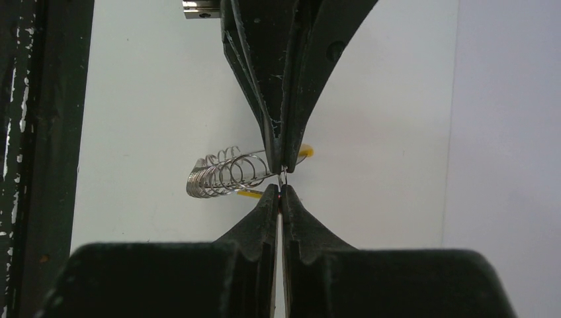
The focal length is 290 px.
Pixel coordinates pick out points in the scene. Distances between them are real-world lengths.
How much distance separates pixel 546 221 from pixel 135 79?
27.19 inches

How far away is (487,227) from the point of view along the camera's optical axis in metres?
0.580

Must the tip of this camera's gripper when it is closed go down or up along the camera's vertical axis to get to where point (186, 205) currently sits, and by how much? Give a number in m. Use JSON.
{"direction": "down", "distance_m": 0.037}

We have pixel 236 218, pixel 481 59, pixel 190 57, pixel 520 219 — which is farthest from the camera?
pixel 481 59

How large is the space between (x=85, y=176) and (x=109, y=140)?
1.63 inches

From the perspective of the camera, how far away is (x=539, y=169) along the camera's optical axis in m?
0.520

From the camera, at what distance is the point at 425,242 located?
61.5cm

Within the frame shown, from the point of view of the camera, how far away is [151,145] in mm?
306

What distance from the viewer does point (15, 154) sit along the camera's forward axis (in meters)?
0.243

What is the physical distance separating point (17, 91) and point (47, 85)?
0.023m

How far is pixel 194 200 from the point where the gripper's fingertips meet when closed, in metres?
0.213

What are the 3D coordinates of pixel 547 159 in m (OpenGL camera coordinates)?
(0.481, -0.002, -0.512)

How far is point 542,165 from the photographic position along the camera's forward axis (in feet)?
1.698

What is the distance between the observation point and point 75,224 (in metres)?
0.271

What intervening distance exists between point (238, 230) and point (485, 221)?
2.200 feet

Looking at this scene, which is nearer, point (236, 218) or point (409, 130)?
point (236, 218)

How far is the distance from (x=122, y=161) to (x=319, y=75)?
252mm

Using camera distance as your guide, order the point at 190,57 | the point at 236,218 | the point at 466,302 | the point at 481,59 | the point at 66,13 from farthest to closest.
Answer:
the point at 481,59 → the point at 236,218 → the point at 190,57 → the point at 66,13 → the point at 466,302

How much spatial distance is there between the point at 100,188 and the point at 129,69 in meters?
0.125

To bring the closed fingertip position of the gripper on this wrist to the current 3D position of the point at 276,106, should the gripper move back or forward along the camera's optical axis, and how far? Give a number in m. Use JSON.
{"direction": "back", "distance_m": 0.022}

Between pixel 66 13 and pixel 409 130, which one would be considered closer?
pixel 66 13

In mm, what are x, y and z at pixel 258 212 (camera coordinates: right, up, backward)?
(-9, -20, -105)

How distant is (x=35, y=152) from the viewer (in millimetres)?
255

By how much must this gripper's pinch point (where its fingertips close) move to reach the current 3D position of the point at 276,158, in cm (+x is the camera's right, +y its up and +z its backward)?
(-0.1, 1.8, -0.3)

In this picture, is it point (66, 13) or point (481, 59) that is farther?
point (481, 59)

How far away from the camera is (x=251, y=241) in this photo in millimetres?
79

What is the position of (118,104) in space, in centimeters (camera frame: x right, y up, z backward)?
(-16.8, 5.6, -28.7)
